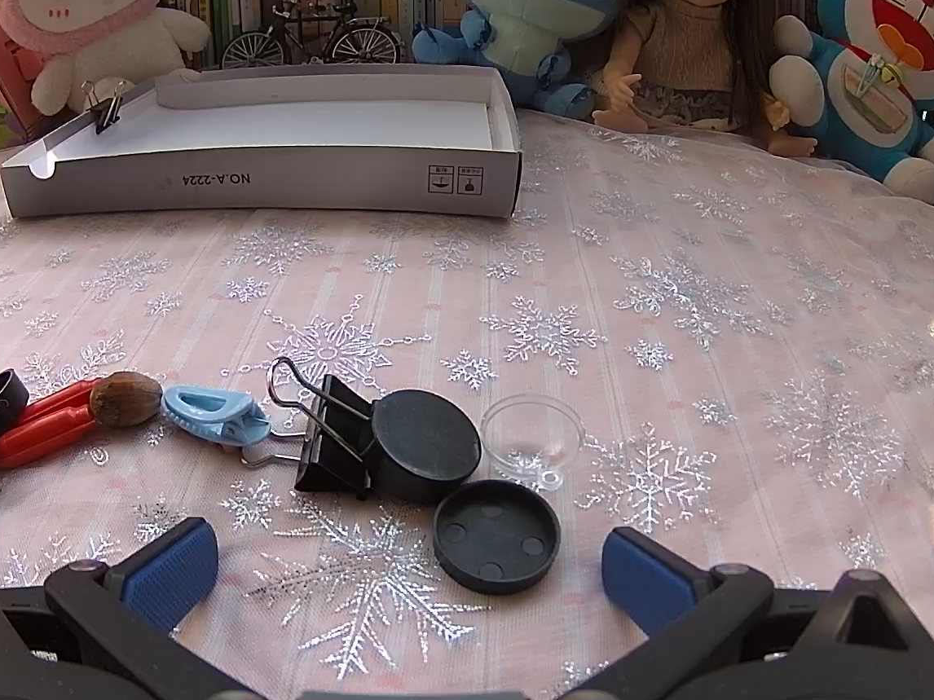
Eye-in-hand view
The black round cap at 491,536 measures 33 millimeters across.
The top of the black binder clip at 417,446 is 17 millimeters above the table.
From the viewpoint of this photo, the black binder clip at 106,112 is 386 millimeters away.
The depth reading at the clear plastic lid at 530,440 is 186 millimeters.
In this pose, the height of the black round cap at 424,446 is 17 millimeters.
